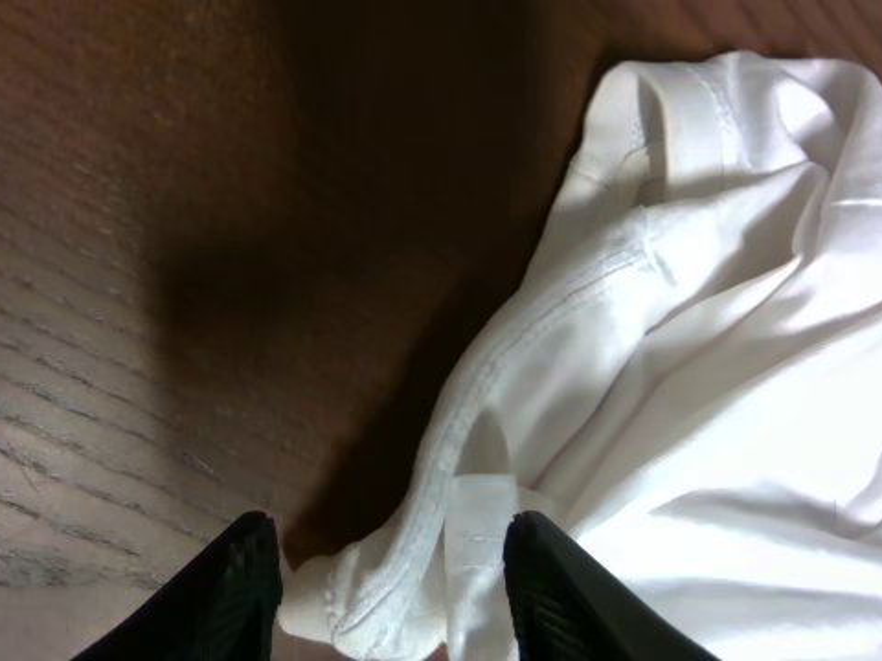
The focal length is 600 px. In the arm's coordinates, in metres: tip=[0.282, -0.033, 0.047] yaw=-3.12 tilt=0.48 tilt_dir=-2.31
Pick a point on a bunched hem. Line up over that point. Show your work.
Bunched hem: pixel (418, 549)
Spot straight below the gripper: (310, 439)
Error right in the picture: about 0.014 m
Error up in the picture: about -0.013 m
Picture right, in the arm's axes = (cos(yaw), sin(yaw)) = (cos(-3.12), sin(-3.12)) = (-1.000, -0.022)
Picture up, in the arm's axes = (-sin(yaw), cos(yaw)) = (0.022, -1.000)
Move = error right * picture right + error up * picture up = 0.014 * (-1.000, -0.022) + (-0.013) * (0.022, -1.000) = (-0.014, 0.013) m
Target = tip + move = (0.282, -0.033) + (-0.014, 0.013) = (0.268, -0.020) m
Length of the move = sqrt((-0.014)^2 + 0.013^2) = 0.019 m
Lined up to begin with (within 0.02 m)? 0.019 < 0.02, so yes
